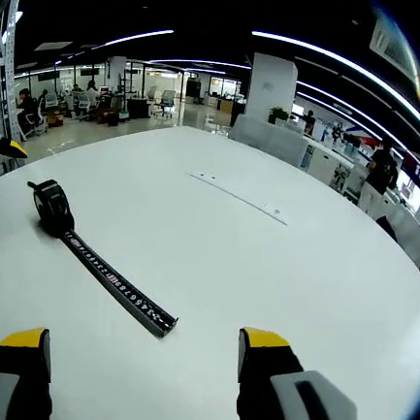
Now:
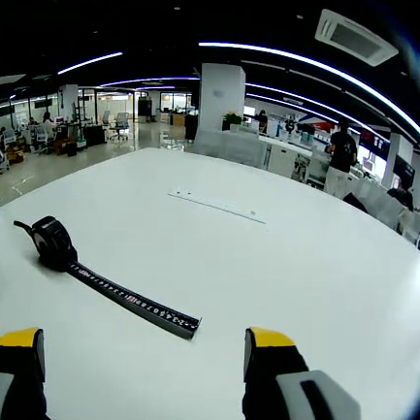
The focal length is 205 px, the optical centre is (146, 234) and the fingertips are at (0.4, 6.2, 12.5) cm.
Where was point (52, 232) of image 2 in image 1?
[50, 196]
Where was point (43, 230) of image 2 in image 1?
[41, 192]
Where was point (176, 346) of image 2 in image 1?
[143, 342]
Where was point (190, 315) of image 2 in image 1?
[167, 312]
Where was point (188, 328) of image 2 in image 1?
[161, 325]
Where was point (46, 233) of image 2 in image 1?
[43, 196]
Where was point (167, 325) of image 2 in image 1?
[140, 316]
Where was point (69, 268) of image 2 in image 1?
[63, 235]
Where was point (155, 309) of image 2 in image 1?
[133, 296]
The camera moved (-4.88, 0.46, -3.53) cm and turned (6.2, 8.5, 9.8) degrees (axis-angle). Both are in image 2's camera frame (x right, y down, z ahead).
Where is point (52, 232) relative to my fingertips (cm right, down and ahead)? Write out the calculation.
Same point in image 1: (50, 196)
Lens distortion: too large to triangulate
Depth: about 31.8 cm
Right of the camera: about -15.6 cm
Down from the camera: about -0.4 cm
Offset = (right, down, depth) - fingertips = (-15.6, -0.4, 31.8) - (0.4, 6.2, 12.5) = (-16.0, -6.6, 19.3) cm
Between the fingers? no
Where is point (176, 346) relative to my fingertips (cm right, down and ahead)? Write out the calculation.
Same point in image 1: (143, 342)
Lens distortion: large, but it mostly cancels out here
Without the rotation = (143, 342) rotated by (-6.2, -8.5, -9.8) degrees = (133, 374)
Parallax in x = 133 - 176 = -43 px
Pixels from centre = 133 - 146 = -13 px
Depth = (focal length * move right - pixels from centre * move ahead) / parallax = (205 * (-4.88) - (-13) * (-3.53)) / (-43) = (-1000.4 - 45.89) / (-43) = -1046.29 / (-43) = 24.3 cm
Right of the camera: about 4.0 cm
Down from the camera: about 14.9 cm
Offset = (right, down, depth) - fingertips = (4.0, 14.9, 24.3) - (0.4, 6.2, 12.5) = (3.6, 8.7, 11.8) cm
Between the fingers? no
